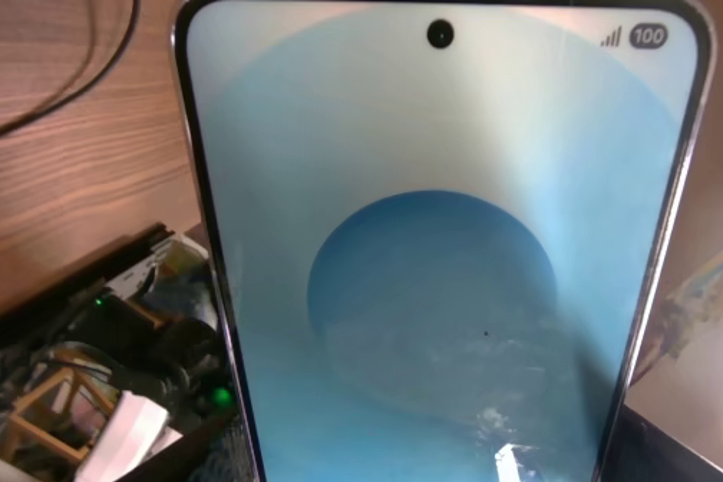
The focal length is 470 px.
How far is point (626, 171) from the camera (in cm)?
6.8
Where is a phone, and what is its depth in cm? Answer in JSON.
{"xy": [441, 144], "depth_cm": 6.6}
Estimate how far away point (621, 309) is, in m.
0.077
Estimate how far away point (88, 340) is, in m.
0.445
